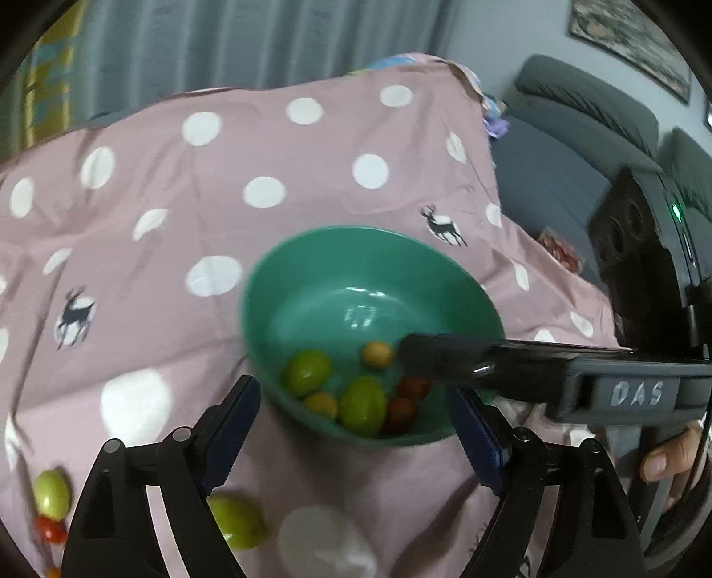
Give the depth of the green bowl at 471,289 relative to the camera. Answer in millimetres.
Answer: 241 mm
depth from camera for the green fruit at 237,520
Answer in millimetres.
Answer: 114 mm
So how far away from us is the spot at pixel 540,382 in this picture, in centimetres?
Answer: 6.5 cm
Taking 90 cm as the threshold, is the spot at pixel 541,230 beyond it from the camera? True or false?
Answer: False
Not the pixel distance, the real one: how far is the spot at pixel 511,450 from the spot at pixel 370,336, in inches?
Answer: 8.3 in
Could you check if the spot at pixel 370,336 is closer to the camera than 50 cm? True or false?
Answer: True
